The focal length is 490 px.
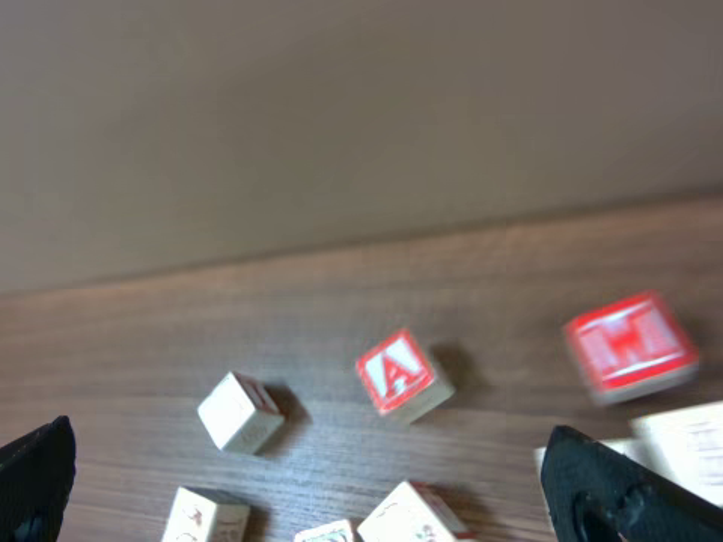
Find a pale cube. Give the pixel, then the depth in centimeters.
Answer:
[240, 410], 25.8 centimeters

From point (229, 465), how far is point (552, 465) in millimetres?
231

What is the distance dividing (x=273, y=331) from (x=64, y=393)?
0.691 feet

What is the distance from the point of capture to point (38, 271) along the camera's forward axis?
0.415 metres

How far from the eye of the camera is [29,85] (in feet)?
0.647

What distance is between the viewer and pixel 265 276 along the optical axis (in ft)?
1.074

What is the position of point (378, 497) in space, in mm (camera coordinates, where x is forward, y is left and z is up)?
(238, -8, -110)

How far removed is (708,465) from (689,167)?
0.121 m

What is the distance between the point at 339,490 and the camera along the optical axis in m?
0.248

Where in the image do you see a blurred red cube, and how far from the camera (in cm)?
(630, 347), 19.1 cm

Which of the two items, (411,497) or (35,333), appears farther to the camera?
(35,333)

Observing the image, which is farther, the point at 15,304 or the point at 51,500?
the point at 15,304

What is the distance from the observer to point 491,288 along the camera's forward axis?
10.05 inches

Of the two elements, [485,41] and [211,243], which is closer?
[485,41]

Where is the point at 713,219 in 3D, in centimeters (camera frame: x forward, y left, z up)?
(22.7, -15.1, 2.2)

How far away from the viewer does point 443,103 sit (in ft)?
0.638

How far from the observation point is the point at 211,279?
351 millimetres

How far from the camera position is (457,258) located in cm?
27.0

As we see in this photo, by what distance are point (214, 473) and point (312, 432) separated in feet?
0.232
